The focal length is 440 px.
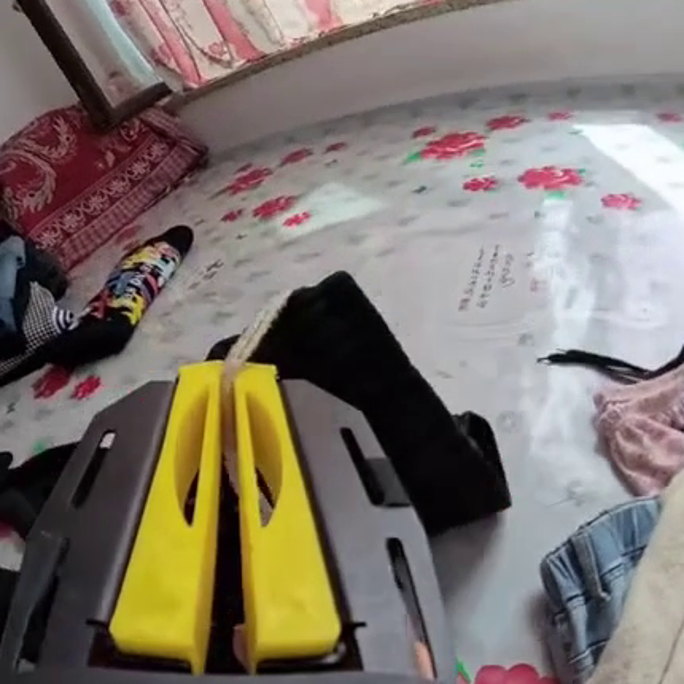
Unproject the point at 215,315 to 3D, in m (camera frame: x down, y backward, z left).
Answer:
(-0.057, -0.900, 0.260)

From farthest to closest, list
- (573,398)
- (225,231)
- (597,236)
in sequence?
1. (225,231)
2. (597,236)
3. (573,398)

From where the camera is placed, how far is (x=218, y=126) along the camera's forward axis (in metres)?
1.89

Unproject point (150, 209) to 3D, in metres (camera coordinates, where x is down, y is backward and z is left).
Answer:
(-0.590, -1.750, 0.798)

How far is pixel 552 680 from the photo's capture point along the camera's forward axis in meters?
0.30

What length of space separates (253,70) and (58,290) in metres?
1.17

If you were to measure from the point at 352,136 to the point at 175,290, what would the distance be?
3.073 ft

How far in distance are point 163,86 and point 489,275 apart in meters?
1.88

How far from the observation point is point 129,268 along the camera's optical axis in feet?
3.40

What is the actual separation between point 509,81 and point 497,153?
0.47 meters

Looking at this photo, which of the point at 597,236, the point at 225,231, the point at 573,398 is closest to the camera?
the point at 573,398

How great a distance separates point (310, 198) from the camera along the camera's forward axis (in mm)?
1234

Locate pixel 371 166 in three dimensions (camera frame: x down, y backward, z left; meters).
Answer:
(-0.510, -1.280, -0.105)

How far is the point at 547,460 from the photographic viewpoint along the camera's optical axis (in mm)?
467

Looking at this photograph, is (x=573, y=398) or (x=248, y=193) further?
(x=248, y=193)

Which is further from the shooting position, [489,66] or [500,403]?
[489,66]

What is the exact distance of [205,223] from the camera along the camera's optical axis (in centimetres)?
138.3

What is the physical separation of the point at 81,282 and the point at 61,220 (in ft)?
1.27

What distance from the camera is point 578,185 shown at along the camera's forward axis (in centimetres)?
88.5

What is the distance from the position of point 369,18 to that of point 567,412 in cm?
147.1

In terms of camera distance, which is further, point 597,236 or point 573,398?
point 597,236

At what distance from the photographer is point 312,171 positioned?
1407mm

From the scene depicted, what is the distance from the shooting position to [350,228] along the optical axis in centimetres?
101.1
